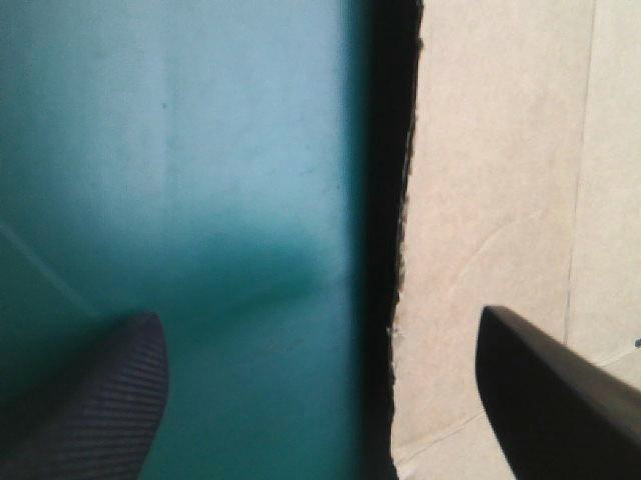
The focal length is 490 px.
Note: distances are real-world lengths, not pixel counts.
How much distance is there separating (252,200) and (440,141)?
2.58 inches

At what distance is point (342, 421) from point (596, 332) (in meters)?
0.135

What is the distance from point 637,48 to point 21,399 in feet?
0.768

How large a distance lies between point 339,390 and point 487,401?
52 mm

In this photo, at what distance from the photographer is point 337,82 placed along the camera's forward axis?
0.134m

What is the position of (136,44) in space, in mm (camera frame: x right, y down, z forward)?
(-39, -37, 107)

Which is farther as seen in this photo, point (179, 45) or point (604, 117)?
point (604, 117)

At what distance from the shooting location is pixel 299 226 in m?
0.136

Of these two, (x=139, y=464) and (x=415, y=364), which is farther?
(x=415, y=364)

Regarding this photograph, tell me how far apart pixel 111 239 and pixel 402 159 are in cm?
8.4

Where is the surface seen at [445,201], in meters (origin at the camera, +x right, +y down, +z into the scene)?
(0.042, -0.004, 0.162)

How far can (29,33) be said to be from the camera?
0.320 ft

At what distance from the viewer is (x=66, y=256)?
0.108 metres

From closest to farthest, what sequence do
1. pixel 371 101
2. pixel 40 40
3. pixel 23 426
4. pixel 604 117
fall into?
pixel 23 426 < pixel 40 40 < pixel 371 101 < pixel 604 117

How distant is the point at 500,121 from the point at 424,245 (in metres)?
0.051

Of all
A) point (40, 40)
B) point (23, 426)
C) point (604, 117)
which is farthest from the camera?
point (604, 117)

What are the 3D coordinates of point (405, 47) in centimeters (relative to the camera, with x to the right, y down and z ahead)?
(2.5, -4.9, 14.4)

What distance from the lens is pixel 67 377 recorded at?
85 millimetres

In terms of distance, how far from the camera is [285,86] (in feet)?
0.416

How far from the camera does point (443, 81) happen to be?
0.503 ft

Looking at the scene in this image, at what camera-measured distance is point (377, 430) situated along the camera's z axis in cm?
16.4

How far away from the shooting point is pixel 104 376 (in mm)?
91
